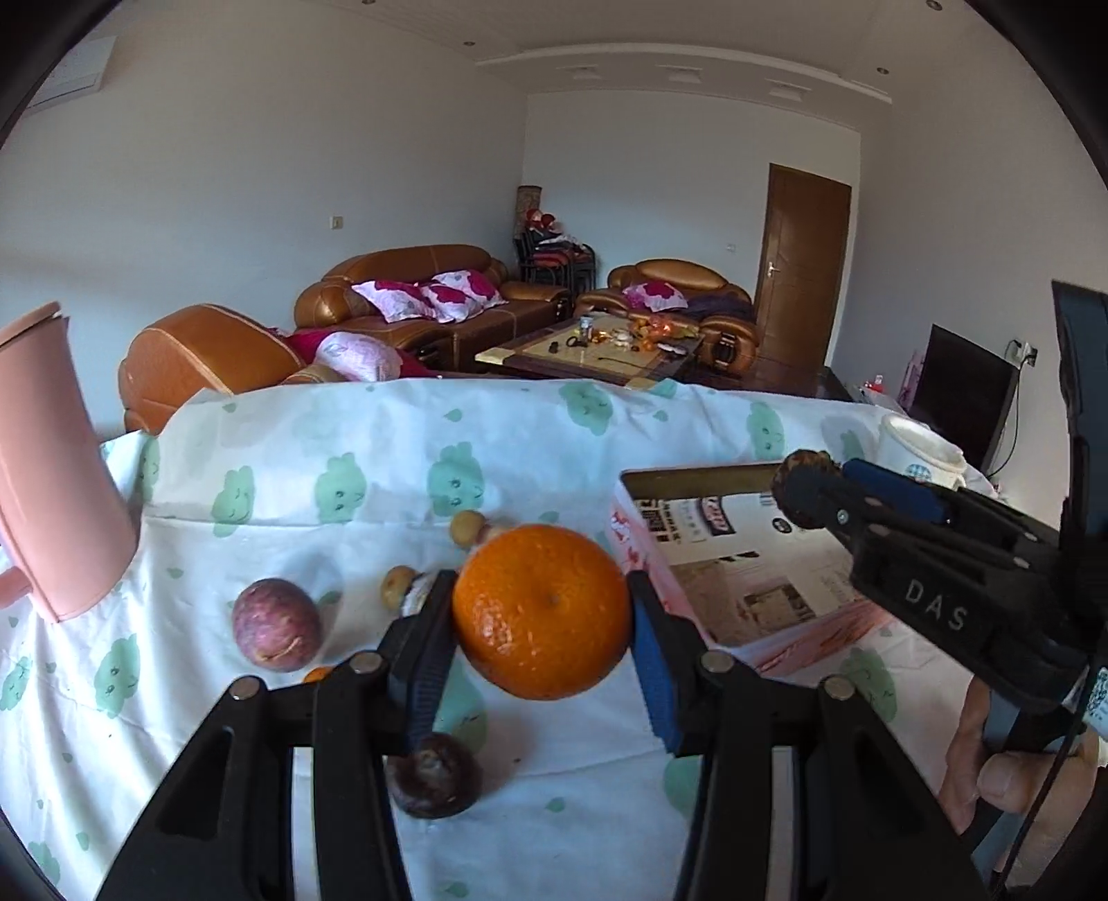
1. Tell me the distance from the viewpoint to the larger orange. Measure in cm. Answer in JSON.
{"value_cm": 9.4}
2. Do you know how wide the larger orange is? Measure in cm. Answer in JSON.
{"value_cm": 4.2}
